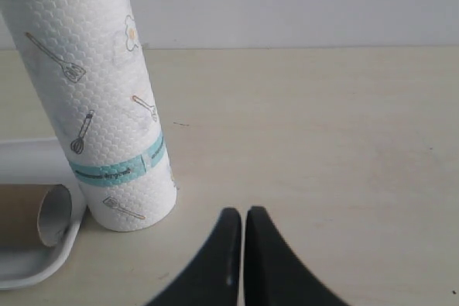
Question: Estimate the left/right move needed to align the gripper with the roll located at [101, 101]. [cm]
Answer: Left: 9.9 cm.

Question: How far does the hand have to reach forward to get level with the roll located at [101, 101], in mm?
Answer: 159 mm.

